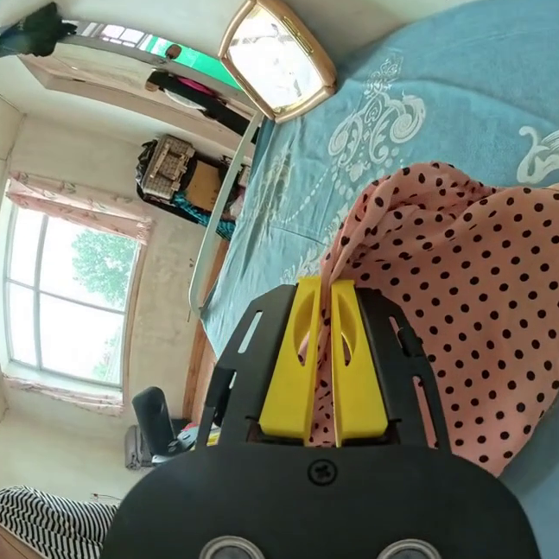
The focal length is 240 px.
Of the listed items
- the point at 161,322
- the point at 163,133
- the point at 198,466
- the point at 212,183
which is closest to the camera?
the point at 198,466

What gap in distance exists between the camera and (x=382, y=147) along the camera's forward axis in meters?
0.371

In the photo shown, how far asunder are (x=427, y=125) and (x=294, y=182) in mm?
406

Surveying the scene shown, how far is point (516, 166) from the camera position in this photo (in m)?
0.166

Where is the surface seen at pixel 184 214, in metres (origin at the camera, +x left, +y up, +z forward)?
(1.066, 0.708, 2.576)

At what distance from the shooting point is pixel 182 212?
2537 millimetres

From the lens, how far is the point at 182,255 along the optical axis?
10.605 ft

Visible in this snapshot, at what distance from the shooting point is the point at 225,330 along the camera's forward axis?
33.25 inches

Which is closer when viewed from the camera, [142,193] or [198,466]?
[198,466]

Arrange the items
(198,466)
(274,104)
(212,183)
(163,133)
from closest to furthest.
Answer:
(198,466) < (274,104) < (163,133) < (212,183)

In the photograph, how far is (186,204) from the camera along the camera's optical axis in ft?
7.856

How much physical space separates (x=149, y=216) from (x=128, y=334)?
1.731 meters

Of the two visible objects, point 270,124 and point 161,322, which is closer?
point 270,124

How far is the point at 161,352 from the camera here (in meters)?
3.469

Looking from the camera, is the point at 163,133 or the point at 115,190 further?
the point at 115,190

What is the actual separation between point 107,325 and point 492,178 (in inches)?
170.01

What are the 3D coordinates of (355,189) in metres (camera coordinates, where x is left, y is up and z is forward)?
(-0.136, 0.168, 0.415)

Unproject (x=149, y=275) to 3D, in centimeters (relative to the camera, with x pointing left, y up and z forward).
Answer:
(179.7, 6.8, 313.2)

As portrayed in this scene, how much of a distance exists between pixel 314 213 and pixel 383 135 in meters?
0.220

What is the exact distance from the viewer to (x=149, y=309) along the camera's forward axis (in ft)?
10.671

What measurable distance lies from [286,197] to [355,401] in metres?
0.663

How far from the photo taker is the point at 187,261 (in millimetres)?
3284

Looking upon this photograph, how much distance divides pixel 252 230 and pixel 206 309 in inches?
18.42
